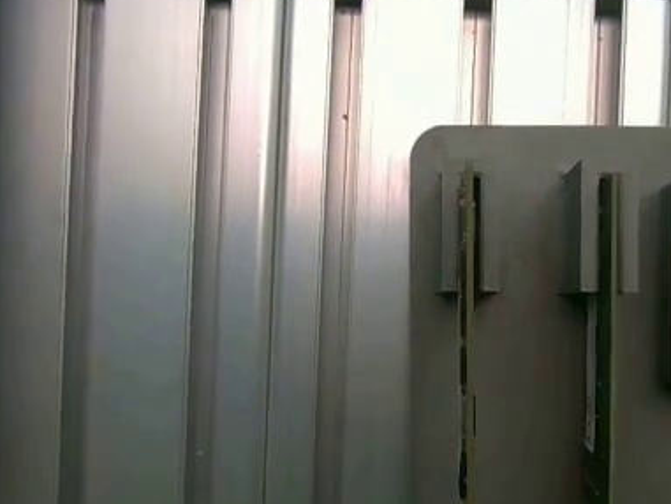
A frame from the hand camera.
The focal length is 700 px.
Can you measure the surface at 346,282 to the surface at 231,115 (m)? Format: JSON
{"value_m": 0.063}
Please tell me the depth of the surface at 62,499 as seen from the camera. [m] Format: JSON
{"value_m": 0.219}
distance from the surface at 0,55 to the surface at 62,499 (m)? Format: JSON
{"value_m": 0.139}
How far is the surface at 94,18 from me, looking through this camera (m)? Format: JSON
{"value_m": 0.233}
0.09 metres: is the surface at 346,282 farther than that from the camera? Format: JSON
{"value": true}
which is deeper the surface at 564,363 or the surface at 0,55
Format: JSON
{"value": "surface at 0,55"}
